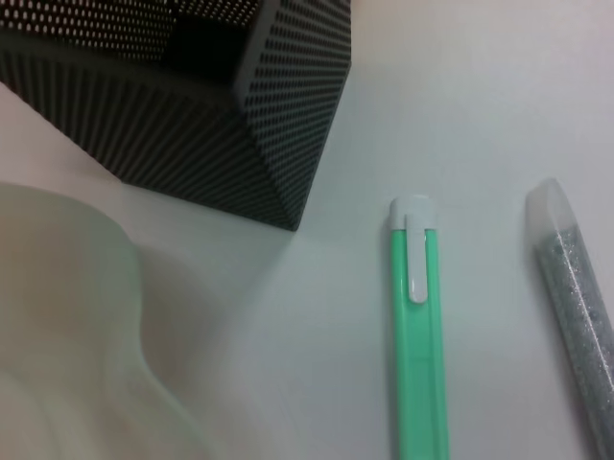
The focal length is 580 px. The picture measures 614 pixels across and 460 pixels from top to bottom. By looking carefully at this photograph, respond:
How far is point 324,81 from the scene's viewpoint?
0.608 ft

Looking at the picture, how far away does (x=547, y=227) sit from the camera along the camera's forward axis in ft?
0.65

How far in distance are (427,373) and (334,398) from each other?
32mm

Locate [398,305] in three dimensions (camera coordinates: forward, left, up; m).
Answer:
(0.193, -0.032, -0.024)

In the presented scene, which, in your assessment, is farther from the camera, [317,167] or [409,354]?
[317,167]

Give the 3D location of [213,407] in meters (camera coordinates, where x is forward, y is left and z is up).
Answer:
(0.200, 0.030, -0.060)

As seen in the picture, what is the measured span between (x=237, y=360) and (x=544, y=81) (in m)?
0.15

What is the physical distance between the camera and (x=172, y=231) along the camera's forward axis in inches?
8.50

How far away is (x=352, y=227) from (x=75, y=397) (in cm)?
11.2

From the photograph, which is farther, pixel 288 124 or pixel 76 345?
pixel 76 345

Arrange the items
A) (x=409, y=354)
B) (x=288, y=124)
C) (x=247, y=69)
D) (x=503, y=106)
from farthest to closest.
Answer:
(x=503, y=106), (x=409, y=354), (x=288, y=124), (x=247, y=69)

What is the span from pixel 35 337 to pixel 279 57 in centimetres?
13.5

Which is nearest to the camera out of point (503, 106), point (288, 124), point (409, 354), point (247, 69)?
point (247, 69)

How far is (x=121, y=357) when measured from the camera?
0.15 m

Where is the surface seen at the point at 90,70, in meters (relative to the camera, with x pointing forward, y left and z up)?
(0.119, 0.042, 0.033)

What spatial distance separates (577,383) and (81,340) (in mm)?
163

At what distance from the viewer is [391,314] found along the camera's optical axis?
0.20 meters

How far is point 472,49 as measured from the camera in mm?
222

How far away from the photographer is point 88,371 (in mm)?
200

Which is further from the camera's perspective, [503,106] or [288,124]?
[503,106]

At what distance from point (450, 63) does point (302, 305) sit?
0.350ft

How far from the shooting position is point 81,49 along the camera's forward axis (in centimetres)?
11.4

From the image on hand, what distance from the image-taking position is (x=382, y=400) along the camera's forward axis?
0.640 ft
